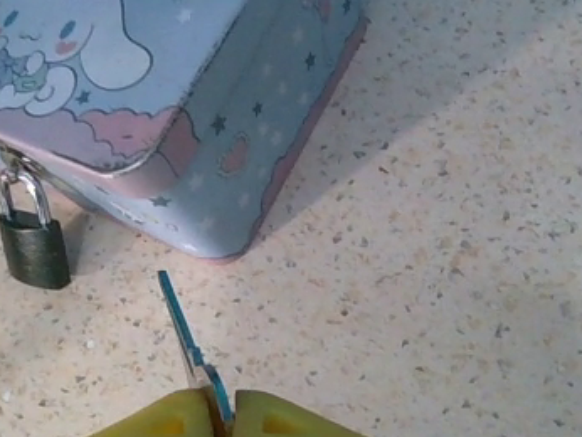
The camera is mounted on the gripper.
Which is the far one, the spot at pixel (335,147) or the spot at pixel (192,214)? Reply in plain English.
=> Out of the spot at pixel (335,147) and the spot at pixel (192,214), the one further from the camera is the spot at pixel (335,147).
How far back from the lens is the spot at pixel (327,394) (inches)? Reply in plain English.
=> The photo places the spot at pixel (327,394) at a depth of 8.4 inches.
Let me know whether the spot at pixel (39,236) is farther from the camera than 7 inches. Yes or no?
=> Yes
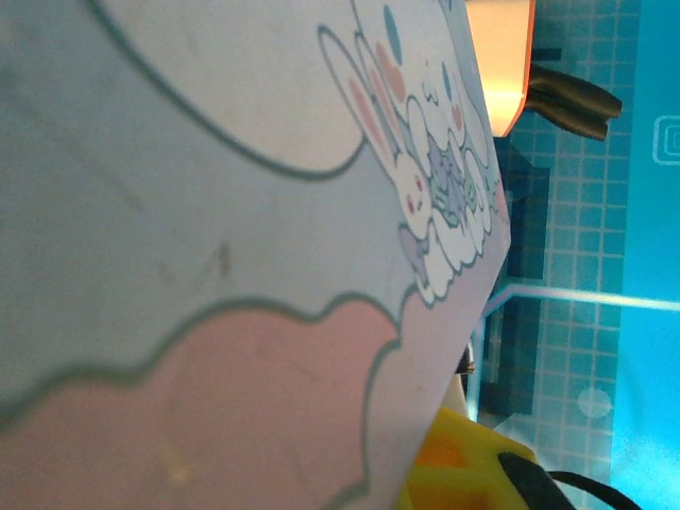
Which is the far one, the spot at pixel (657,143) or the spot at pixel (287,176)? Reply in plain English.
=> Out of the spot at pixel (657,143) and the spot at pixel (287,176), the one further from the camera is the spot at pixel (657,143).
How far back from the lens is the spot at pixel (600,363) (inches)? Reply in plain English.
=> The photo places the spot at pixel (600,363) at a depth of 23.3 inches.
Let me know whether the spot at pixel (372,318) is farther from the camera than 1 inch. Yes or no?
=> Yes
